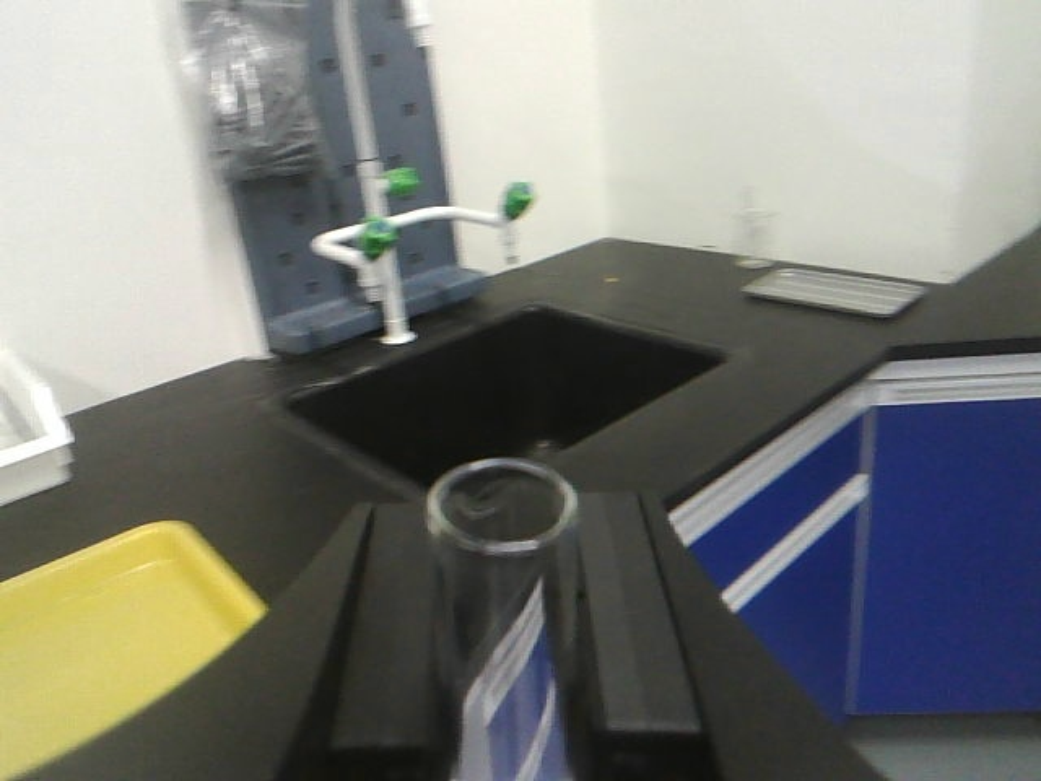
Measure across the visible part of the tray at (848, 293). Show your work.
Real span ≈ 24.4 cm
Endpoints: (755, 280), (909, 302)
Span in pixels = √((909 − 755)² + (302 − 280)²) = 156 px
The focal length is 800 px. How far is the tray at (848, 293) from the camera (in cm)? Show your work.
Depth = focal length × real span ÷ span in pixels = 800 × 24.4 ÷ 156 = 125.1 cm
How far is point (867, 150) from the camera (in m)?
1.31
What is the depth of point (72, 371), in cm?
111.2
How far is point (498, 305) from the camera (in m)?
1.41
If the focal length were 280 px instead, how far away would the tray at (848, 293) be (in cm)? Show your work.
Depth = focal length × real span ÷ span in pixels = 280 × 24.4 ÷ 156 = 43.8 cm
